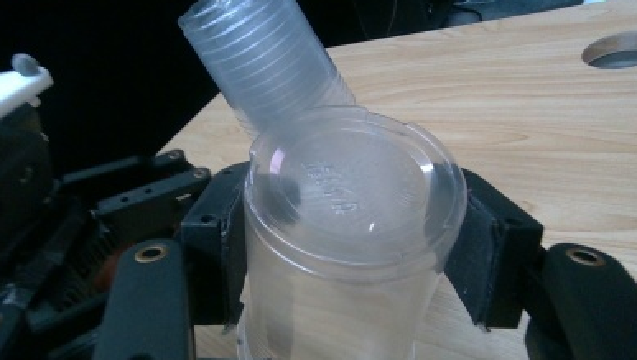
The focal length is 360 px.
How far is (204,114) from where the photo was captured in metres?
0.59

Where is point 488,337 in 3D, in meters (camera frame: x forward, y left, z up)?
(0.185, -0.086, -0.080)

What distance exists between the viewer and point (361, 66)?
1.513ft

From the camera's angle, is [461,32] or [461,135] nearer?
[461,135]

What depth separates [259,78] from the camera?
0.507ft

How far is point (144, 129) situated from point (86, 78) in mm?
197

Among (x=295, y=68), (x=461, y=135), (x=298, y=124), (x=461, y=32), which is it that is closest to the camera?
(x=298, y=124)

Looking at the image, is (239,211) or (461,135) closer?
(239,211)

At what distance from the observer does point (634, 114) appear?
0.24 m

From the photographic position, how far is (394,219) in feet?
0.27

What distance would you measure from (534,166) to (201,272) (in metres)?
0.24

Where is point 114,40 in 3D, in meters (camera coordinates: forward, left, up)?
(0.901, 0.531, 0.364)

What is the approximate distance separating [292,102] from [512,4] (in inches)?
71.48

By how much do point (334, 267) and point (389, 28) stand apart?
1574mm

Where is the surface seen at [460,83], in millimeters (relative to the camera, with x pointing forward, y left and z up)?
(345, -136, 93)

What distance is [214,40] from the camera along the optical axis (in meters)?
0.14

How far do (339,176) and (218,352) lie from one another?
8.40 inches

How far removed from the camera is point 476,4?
1.72 m

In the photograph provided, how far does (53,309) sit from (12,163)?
0.06 metres

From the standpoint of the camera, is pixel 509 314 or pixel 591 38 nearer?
pixel 509 314

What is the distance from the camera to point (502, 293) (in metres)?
0.08

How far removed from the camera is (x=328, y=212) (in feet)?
0.27

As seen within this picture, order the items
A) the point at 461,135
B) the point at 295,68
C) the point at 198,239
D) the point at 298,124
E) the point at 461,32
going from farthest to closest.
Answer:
the point at 461,32, the point at 461,135, the point at 295,68, the point at 298,124, the point at 198,239
